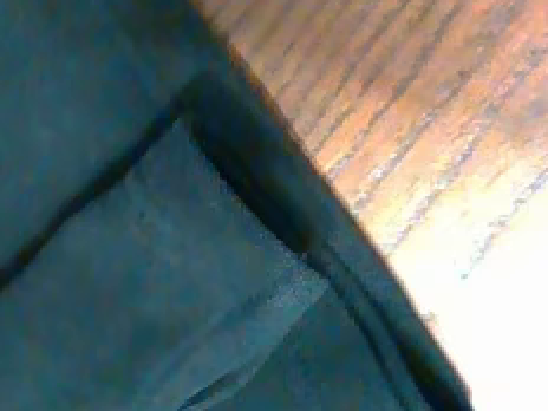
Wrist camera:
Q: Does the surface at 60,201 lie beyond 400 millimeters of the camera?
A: no
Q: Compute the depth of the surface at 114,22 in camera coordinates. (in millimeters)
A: 168 millimeters
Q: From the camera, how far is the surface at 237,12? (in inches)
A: 6.5 inches
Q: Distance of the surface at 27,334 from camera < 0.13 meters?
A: no
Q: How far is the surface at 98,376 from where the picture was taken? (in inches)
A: 6.7 inches
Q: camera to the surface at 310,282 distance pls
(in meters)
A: 0.154 meters
